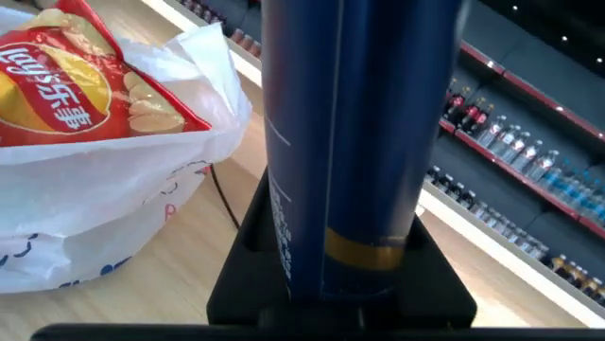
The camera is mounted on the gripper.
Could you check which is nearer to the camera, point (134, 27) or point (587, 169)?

point (134, 27)

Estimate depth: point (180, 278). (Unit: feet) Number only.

0.9

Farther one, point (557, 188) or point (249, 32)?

point (249, 32)

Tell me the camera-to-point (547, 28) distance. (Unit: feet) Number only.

5.3

